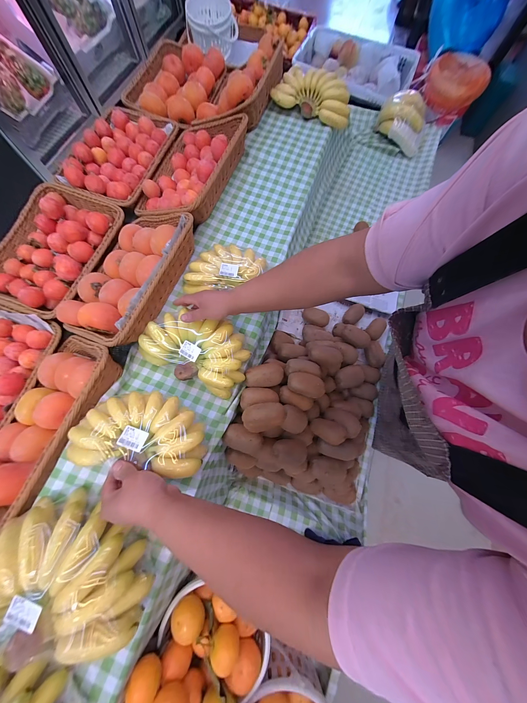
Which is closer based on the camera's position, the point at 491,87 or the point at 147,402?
the point at 147,402

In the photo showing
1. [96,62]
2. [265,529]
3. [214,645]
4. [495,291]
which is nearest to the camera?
[495,291]

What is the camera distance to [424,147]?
2.712 ft

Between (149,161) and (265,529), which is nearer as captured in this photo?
(265,529)

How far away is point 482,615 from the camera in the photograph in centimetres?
14.5

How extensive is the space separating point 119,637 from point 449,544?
3.727 feet

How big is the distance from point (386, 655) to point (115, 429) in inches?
15.61

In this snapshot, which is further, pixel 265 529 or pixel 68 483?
pixel 68 483

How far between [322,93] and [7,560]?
113.2 centimetres

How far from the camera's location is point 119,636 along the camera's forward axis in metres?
0.272

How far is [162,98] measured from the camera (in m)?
0.708

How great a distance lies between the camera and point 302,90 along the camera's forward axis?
0.645 metres

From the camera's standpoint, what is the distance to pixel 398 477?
1.067m

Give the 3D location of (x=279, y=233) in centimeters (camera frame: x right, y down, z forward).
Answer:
(4.1, -29.9, 59.0)

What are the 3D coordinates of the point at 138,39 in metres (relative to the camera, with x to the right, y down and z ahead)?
(-0.779, -1.938, 1.451)

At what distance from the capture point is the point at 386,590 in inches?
7.24

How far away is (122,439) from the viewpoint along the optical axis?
35.4 centimetres

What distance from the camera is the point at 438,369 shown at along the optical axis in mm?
264

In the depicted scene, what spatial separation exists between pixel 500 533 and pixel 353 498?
448 mm

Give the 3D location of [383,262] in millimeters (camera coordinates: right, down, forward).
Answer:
(139, -103, 271)

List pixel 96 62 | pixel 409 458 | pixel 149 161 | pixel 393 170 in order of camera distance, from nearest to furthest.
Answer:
pixel 409 458
pixel 149 161
pixel 393 170
pixel 96 62

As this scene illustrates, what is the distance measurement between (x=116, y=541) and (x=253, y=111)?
0.946 m

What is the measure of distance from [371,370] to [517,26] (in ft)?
5.862
